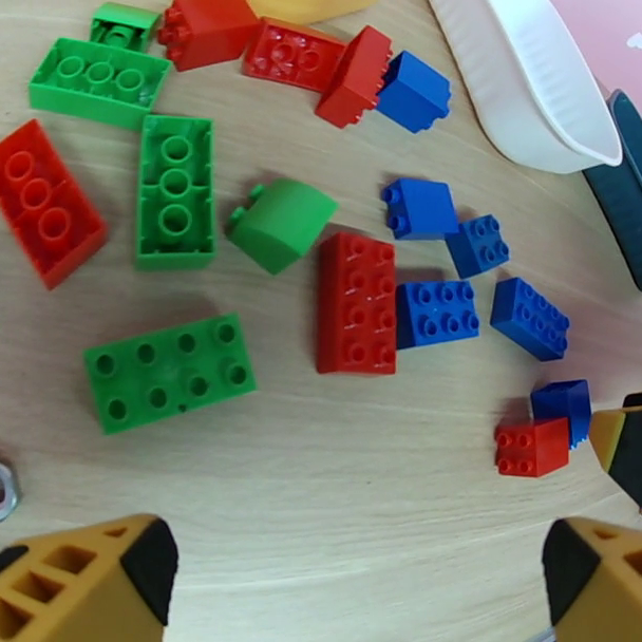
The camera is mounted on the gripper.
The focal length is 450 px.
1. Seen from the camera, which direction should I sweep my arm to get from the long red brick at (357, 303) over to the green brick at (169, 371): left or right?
left
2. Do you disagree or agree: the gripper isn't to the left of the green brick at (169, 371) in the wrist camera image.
agree
